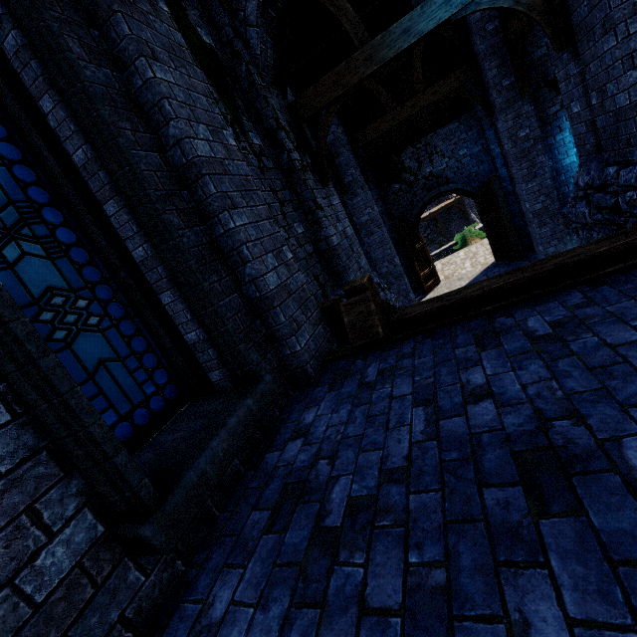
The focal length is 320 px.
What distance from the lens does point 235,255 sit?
3371mm

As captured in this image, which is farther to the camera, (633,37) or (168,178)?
(633,37)

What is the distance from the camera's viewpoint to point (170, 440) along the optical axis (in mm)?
2365

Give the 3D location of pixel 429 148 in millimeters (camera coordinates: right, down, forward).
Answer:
(4581, -7006, 13148)

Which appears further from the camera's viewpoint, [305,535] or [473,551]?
[305,535]

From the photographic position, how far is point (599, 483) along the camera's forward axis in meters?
1.37

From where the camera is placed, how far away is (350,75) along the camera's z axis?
5824 millimetres

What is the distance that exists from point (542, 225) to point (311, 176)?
333 inches

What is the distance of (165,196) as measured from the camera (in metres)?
2.95

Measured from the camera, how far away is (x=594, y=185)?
5266 mm

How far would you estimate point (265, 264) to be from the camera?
3539 mm

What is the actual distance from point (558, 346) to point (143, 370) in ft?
10.6

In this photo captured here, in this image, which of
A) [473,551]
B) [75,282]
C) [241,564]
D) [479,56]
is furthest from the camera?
[479,56]

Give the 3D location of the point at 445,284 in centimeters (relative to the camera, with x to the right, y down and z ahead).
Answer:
(574, -155, 1441)

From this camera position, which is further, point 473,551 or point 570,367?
point 570,367

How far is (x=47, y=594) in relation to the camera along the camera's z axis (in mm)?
1449

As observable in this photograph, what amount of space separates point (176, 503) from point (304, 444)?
1.10 meters

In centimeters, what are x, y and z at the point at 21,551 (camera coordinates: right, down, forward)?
(-133, 104, 142)

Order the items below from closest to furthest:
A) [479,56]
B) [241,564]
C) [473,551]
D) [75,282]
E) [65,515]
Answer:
[473,551] → [65,515] → [241,564] → [75,282] → [479,56]

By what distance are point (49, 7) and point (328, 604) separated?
448 cm

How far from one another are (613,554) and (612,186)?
5812 mm

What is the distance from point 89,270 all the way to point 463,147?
14.3 meters

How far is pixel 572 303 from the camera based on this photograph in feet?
8.90
